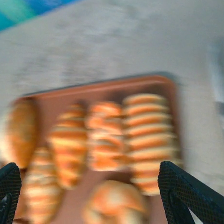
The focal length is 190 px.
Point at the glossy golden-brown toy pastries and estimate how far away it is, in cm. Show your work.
Position in the image: (69, 147)
Endpoints: (66, 112), (70, 188)
Apparent span = sqrt((70 - 66)^2 + (188 - 112)^2) = 76 px
True span: about 13.5 cm
Distance = focal length * true span / apparent span = 190 * 13.5 / 76 = 33.8 cm
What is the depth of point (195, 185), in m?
0.069
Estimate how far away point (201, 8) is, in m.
0.324
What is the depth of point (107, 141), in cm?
28.6
